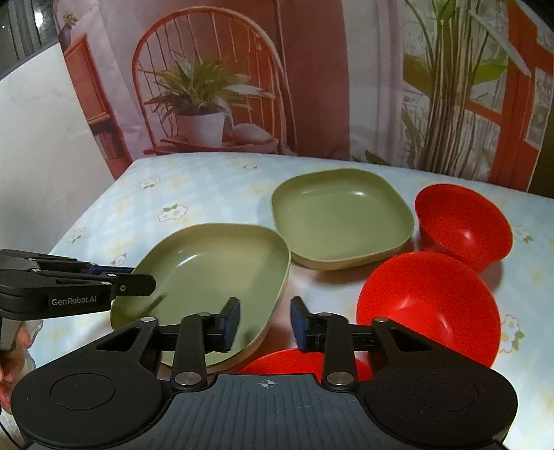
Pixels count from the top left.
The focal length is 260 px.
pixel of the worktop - 215,183
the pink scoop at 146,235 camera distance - Not in frame.
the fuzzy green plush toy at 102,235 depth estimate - Fuzzy green plush toy not found.
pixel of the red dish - 294,360
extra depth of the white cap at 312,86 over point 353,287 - White cap not found.
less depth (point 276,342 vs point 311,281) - Point 276,342.
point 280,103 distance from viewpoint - 17.5 in.
